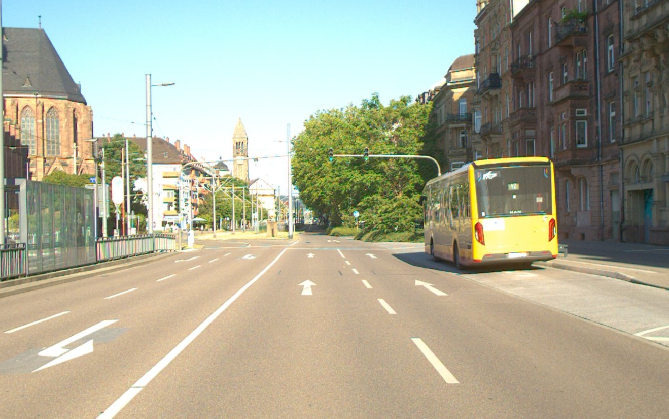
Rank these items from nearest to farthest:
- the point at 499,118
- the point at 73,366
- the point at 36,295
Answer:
1. the point at 73,366
2. the point at 36,295
3. the point at 499,118

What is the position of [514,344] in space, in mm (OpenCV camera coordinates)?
(2249, 1615, 10263)

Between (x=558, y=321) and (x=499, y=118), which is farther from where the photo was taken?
(x=499, y=118)

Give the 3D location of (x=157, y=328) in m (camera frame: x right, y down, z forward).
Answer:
(-2.63, 1.69, 12.16)

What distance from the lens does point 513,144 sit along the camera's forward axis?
60.1m

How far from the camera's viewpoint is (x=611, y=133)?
146 ft

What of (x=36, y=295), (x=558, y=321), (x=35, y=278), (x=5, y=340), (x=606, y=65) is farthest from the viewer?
(x=606, y=65)

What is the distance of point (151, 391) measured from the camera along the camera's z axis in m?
7.53

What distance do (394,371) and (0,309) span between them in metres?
11.5

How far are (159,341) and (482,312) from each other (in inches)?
225

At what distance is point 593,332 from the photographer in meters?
11.3

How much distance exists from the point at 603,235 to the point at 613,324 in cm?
3467

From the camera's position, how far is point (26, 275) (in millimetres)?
23414

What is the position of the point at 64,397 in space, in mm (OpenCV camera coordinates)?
(-2436, 1617, 7383)

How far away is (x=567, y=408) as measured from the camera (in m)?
6.87

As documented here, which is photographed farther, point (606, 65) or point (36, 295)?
point (606, 65)

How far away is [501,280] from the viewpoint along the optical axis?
70.4 feet

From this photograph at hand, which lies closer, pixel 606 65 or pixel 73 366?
pixel 73 366

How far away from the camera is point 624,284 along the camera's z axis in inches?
721

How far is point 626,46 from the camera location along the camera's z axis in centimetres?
4166

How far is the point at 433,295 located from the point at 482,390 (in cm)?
987

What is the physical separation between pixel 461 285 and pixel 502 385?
12.7 metres

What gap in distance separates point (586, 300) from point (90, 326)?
904cm
